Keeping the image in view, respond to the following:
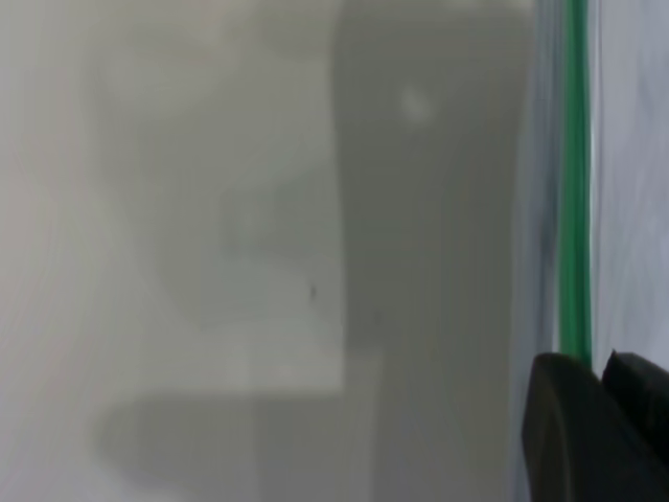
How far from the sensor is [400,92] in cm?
27.8

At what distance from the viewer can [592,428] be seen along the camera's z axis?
0.326 feet

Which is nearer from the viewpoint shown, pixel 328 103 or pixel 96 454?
pixel 96 454

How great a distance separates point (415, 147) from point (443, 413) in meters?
0.110

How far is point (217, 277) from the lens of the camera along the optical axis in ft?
0.808

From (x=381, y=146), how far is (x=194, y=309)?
102mm

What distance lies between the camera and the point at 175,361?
0.237m

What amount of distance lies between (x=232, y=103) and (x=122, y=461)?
0.473 feet

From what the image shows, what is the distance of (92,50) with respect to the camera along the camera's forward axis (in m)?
0.259

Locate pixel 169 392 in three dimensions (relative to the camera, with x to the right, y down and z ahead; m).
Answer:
(-0.063, 0.049, 0.235)

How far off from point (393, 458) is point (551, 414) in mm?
148

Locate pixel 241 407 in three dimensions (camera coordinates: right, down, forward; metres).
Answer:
(-0.037, 0.055, 0.238)

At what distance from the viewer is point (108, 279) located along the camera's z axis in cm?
23.9

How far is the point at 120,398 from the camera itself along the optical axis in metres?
0.232

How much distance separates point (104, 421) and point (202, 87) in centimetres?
13.5

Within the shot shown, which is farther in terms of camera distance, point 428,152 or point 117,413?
point 428,152

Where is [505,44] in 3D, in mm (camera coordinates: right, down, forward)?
(74, -97, 293)

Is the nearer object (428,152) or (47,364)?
(47,364)

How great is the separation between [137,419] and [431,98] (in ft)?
0.580

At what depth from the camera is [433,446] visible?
246mm

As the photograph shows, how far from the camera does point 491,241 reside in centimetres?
26.9
